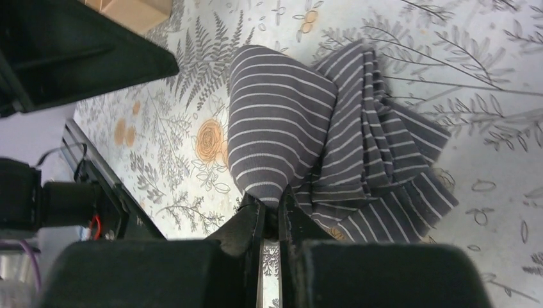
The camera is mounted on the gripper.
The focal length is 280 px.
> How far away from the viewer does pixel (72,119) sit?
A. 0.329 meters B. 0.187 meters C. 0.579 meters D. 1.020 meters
C.
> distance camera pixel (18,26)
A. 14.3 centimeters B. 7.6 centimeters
A.
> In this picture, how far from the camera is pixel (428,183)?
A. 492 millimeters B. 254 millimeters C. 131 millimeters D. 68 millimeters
C.
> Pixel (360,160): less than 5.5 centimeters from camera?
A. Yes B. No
B.
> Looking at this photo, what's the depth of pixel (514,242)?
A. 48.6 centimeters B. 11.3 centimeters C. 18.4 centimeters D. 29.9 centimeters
B.
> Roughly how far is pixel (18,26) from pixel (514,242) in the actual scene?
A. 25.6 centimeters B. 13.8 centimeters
A.
